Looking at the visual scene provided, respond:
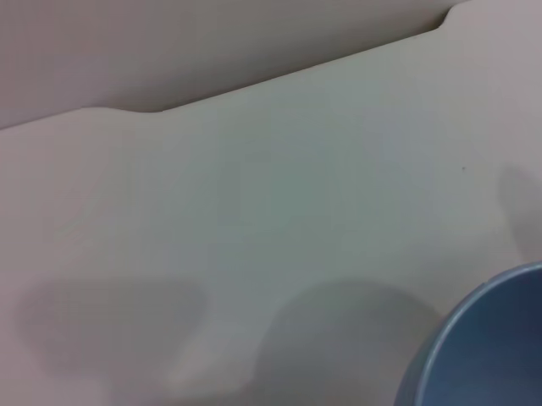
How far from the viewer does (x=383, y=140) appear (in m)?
0.437

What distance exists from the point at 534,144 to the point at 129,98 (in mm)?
361

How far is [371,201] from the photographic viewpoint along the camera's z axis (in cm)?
40.0

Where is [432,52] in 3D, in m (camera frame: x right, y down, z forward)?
(0.165, -0.151, 0.514)

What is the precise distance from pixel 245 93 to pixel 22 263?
0.721 feet

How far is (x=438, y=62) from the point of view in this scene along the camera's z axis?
507 mm

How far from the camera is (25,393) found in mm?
290

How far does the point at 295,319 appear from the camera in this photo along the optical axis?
0.336 meters

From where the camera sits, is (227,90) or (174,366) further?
(227,90)

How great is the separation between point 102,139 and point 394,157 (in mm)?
233

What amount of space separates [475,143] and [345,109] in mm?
118

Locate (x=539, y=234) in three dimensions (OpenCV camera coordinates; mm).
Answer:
(216, 23, 412)

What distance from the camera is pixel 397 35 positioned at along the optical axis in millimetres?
547

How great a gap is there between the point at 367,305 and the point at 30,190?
0.799 ft

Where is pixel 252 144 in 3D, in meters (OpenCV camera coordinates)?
(-0.010, -0.049, 0.410)

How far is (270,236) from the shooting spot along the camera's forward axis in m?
0.366

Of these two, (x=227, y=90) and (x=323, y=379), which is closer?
(x=323, y=379)

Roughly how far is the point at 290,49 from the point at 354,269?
0.760ft

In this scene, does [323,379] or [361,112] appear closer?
[323,379]

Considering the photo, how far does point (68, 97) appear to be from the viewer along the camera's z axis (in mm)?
414

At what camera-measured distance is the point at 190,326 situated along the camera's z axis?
1.056ft
